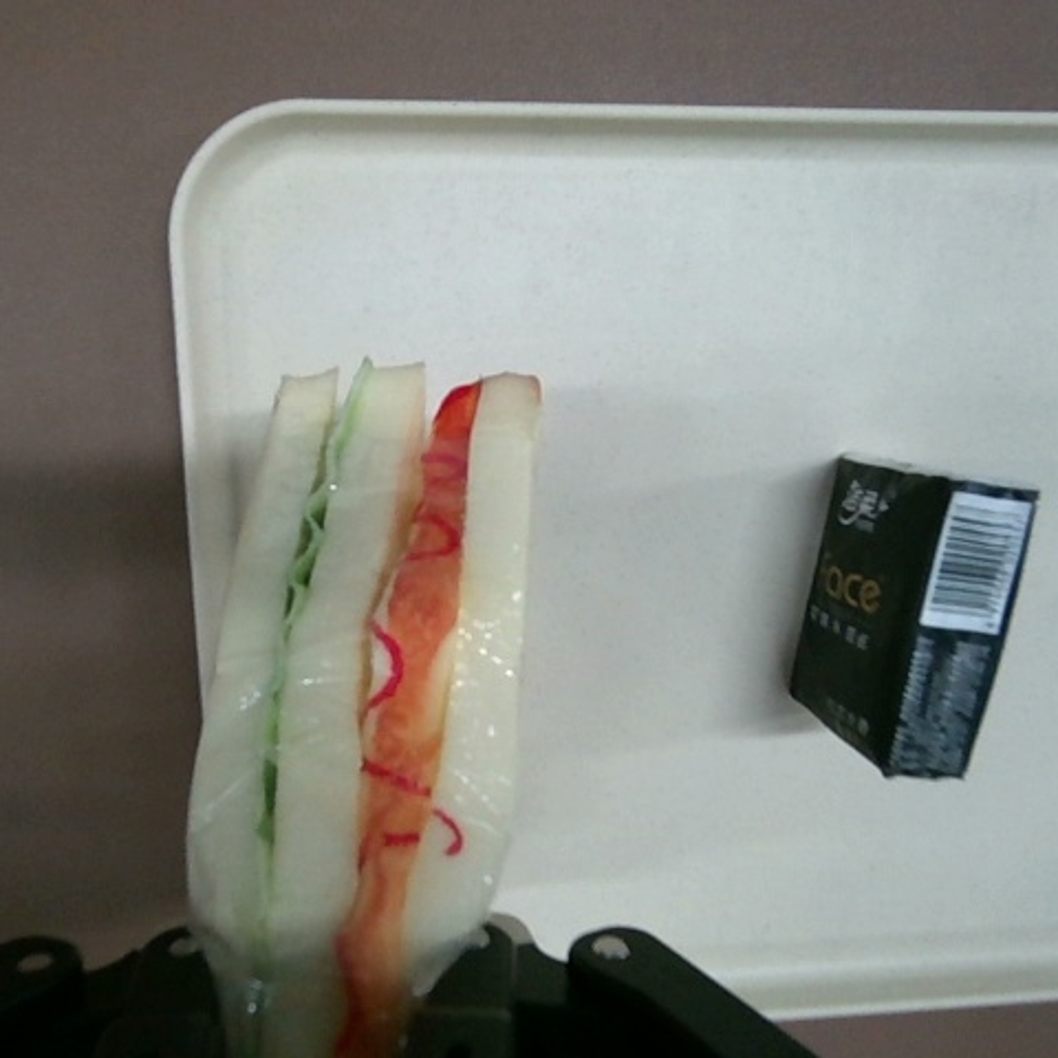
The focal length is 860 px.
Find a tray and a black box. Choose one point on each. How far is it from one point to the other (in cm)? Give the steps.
Tray: pixel (679, 287), depth ≈ 23.7 cm
Black box: pixel (915, 613), depth ≈ 20.5 cm
Gap across the image ≈ 10.1 cm
Depth gap = 23.7 − 20.5 = 3.2 cm
Distance = √(gap across the image² + depth gap²) = √(10.1² + 3.2²) = 10.6 cm
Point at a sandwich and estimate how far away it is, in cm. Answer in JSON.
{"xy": [382, 706], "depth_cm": 10.6}
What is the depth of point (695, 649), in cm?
25.7
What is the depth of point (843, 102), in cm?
23.3
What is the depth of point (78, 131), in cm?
22.0
